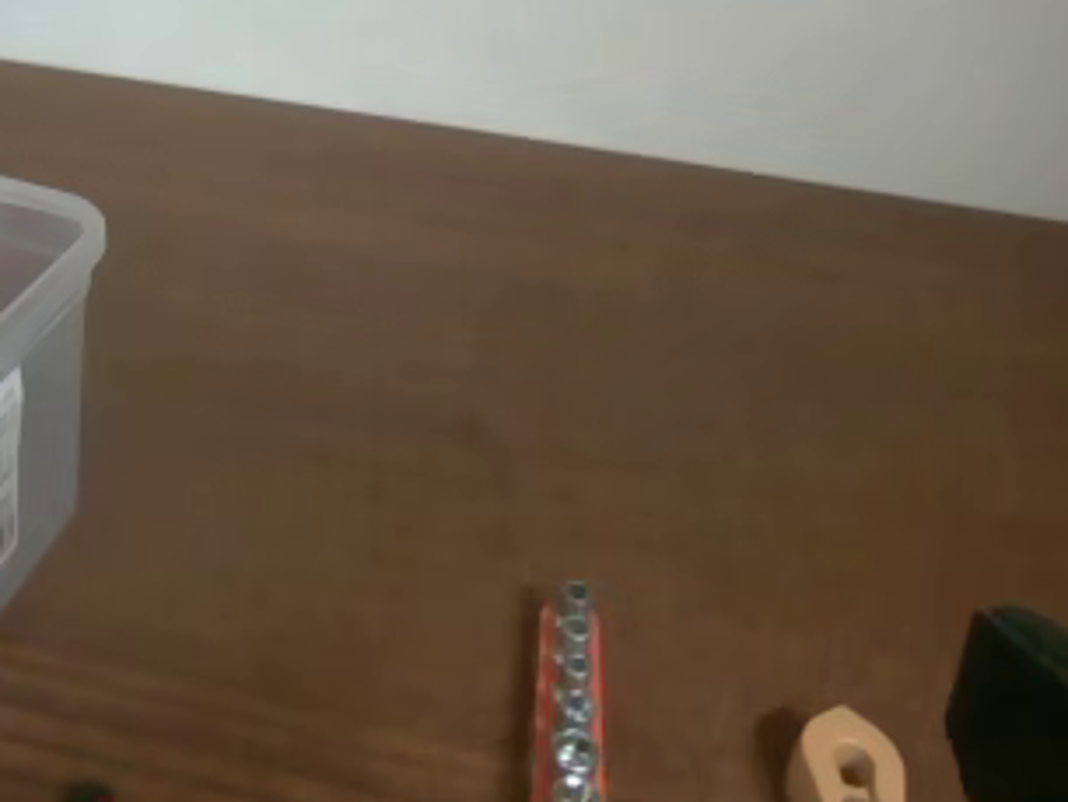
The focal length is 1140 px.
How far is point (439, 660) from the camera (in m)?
0.31
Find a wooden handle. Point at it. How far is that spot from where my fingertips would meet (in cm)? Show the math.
Where the fingertips would meet: at (404, 661), depth ≈ 9.5 cm
Wooden handle: at (849, 772), depth ≈ 28.2 cm
Ahead = object depth - fingertip depth = 28.2 - 9.5 = 18.7 cm
Right of the fingertips ≈ 11.1 cm
Down from the fingertips ≈ 9.7 cm
Total distance = √(ahead² + right² + down²) = √(18.7² + 11.1² + 9.7²) = 23.8 cm
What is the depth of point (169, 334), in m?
0.43
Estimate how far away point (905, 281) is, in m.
0.53
